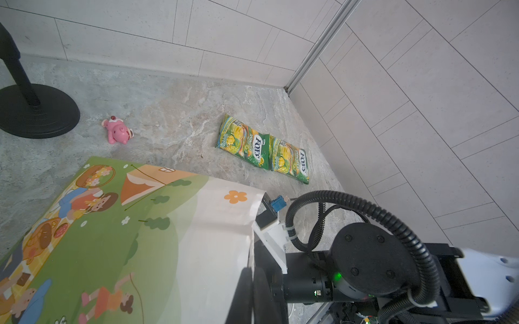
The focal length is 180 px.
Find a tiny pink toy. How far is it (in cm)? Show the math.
Position in the image: (119, 133)
Edge pixels: (108, 138), (124, 123)
Size in the image = √((124 - 108)² + (138 - 123)²) = 22 px
Real size ≈ 4.4 cm
Depth = focal length · real size / size in the image = 180 · 4.4 / 22 = 36.0 cm
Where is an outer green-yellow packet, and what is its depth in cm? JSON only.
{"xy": [289, 162], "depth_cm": 61.4}
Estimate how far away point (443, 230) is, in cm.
57.3
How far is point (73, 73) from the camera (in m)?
0.411
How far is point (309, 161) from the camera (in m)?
0.696
